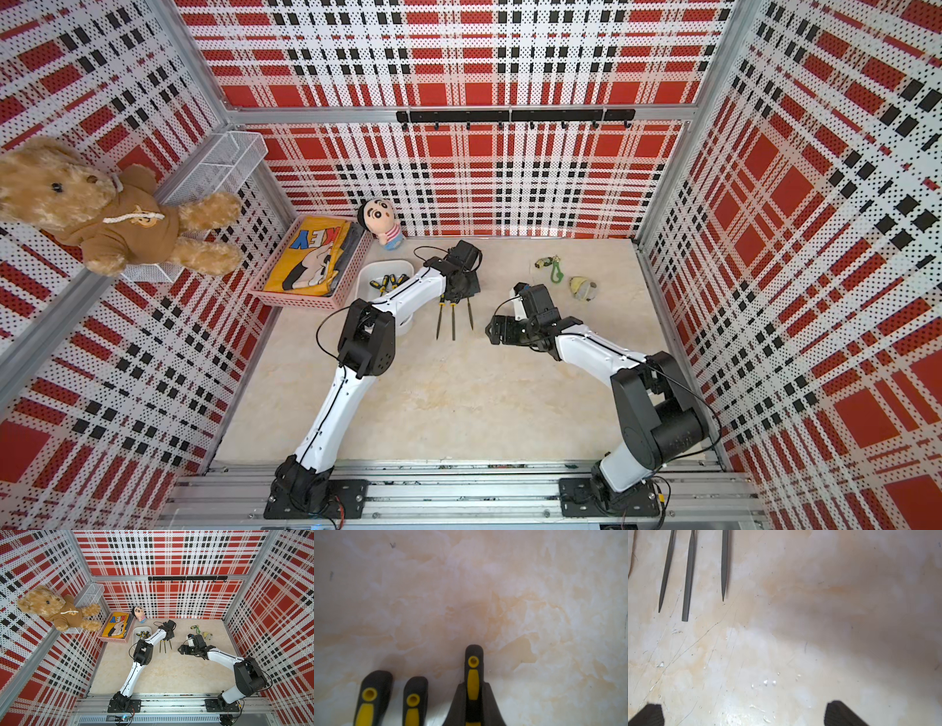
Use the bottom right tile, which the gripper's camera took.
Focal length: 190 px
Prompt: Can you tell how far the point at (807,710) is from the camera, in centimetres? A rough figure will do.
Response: 17 cm

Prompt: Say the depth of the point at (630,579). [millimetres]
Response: 240 mm

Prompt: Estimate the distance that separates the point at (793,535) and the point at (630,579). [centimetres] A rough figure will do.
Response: 24 cm

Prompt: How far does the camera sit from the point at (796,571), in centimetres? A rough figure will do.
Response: 18 cm

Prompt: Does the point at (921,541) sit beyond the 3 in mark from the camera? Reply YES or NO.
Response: YES

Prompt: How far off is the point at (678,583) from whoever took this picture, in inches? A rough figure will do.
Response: 8 in

